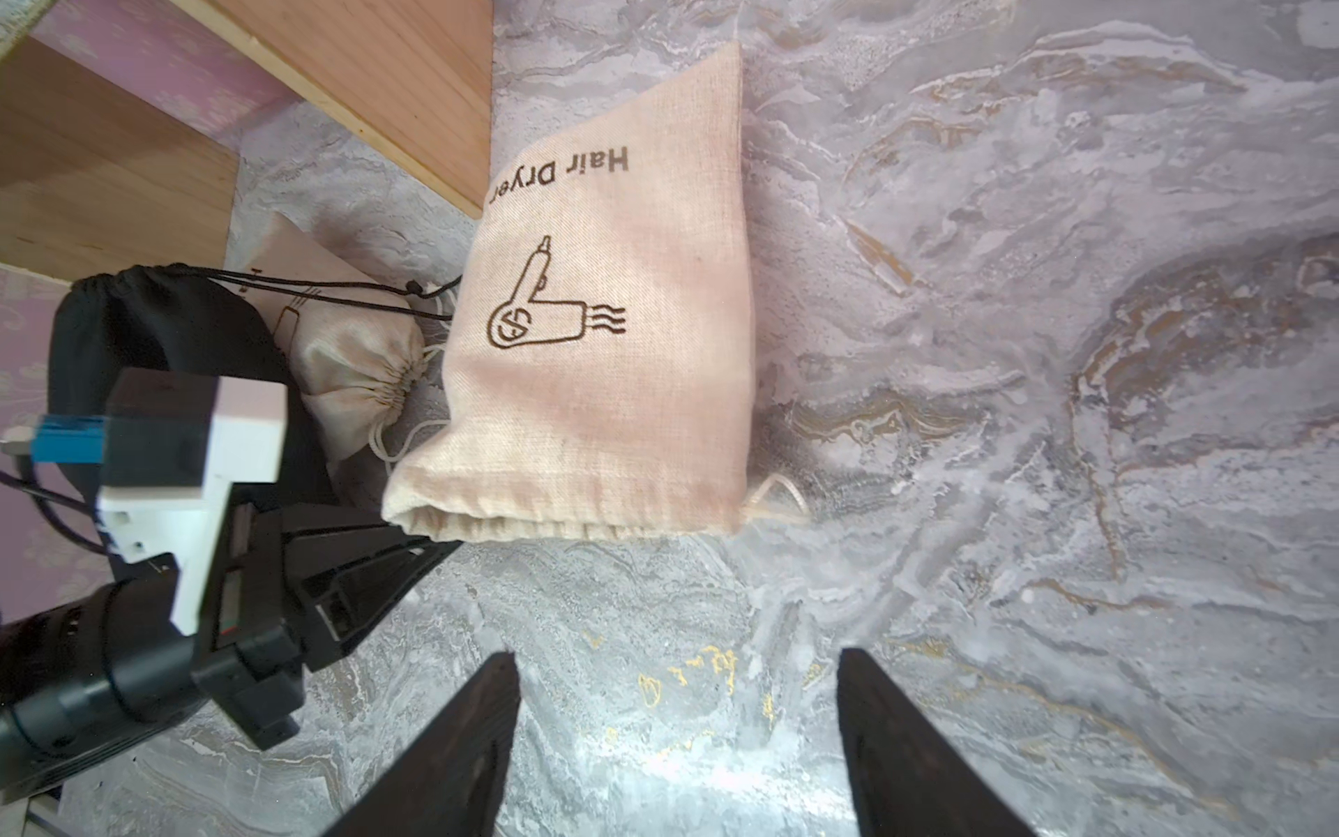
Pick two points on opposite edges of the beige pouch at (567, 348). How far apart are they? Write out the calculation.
Actual size ≈ 20.4 cm
Edge pixels: (564, 132), (570, 537)
Apparent size = √((570 − 564)² + (537 − 132)²) = 405 px
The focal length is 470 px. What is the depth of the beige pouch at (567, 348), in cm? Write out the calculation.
Depth = focal length × actual size / apparent size = 470 × 20.4 / 405 = 23.7 cm
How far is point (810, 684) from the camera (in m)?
0.227
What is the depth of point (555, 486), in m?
0.199
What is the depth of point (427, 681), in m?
0.317
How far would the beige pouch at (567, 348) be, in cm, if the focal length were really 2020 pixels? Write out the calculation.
Depth = focal length × actual size / apparent size = 2020 × 20.4 / 405 = 101.7 cm
